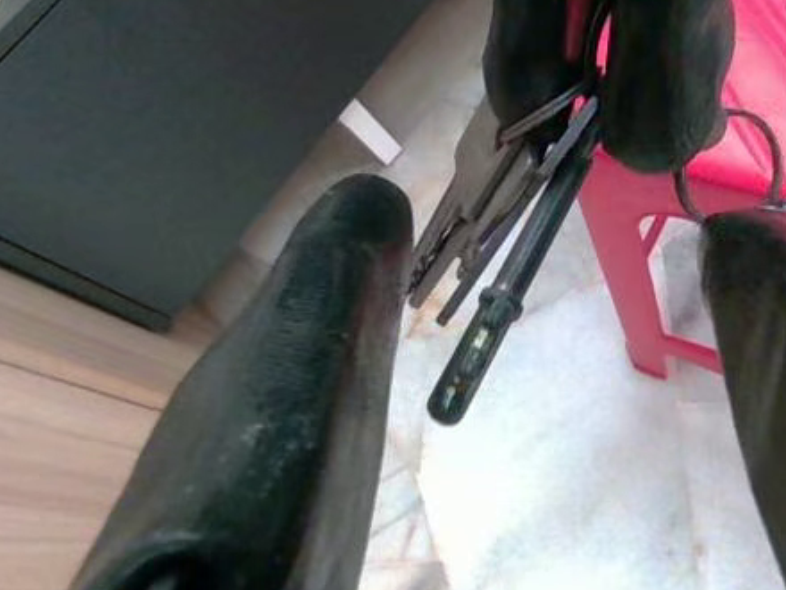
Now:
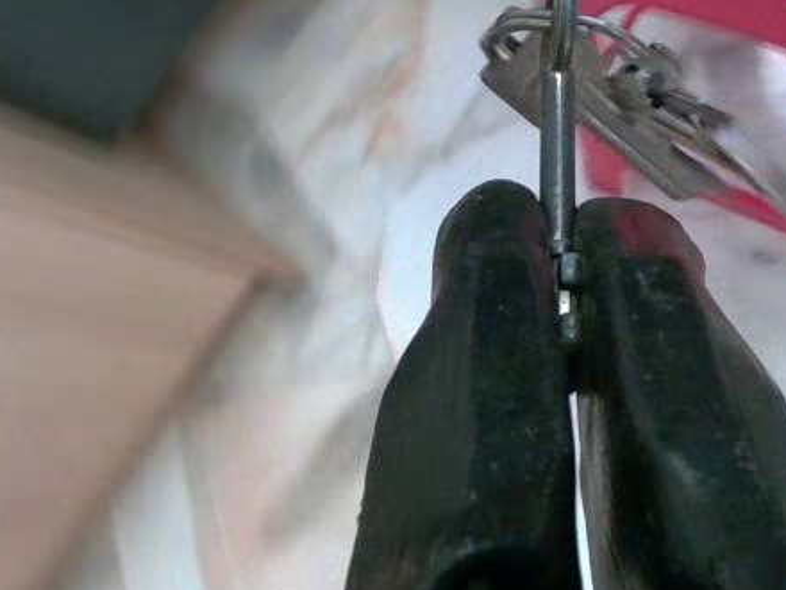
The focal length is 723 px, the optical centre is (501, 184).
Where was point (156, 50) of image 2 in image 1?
[218, 233]
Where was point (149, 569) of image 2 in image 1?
out of view
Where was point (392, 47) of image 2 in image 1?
hidden
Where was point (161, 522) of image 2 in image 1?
out of view
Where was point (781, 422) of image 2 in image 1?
on the gripper
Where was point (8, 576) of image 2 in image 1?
out of view
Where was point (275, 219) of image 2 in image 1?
hidden
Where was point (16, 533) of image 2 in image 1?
out of view
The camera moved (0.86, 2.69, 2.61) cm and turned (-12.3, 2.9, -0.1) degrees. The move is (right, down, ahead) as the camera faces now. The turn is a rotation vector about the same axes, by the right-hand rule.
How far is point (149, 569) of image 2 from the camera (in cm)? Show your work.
Match in image 1: out of view, so can't triangulate
Estimated depth ~ 86.0 cm
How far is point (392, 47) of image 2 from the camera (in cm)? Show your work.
Match in image 1: hidden, so can't triangulate
Estimated depth ~ 97.9 cm
